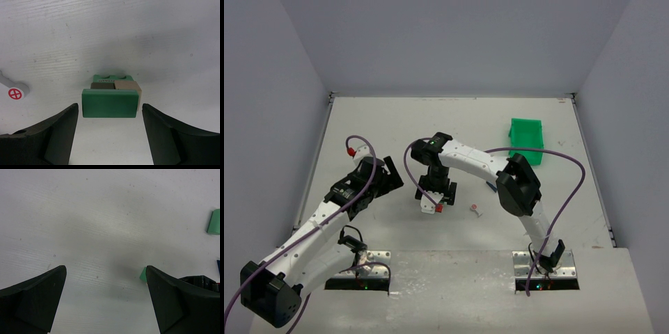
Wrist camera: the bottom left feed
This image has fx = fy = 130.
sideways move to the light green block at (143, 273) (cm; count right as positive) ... 7.7
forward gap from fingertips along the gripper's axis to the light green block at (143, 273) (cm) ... 7.9
